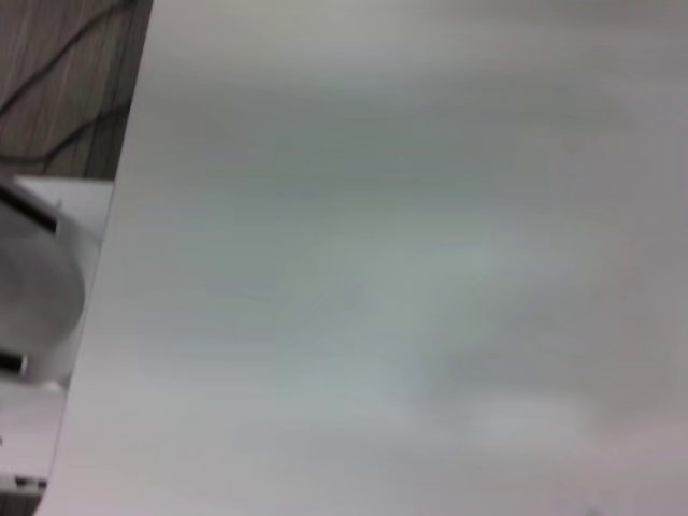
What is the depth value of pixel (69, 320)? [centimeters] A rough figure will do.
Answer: 74 centimeters
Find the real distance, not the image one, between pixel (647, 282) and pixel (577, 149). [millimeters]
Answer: 68 millimeters
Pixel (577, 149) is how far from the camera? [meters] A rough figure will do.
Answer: 0.30 meters
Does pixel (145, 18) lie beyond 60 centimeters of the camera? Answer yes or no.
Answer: yes
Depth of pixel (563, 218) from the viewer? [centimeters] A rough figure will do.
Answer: 29 centimeters
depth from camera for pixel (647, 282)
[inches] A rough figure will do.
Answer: 11 inches
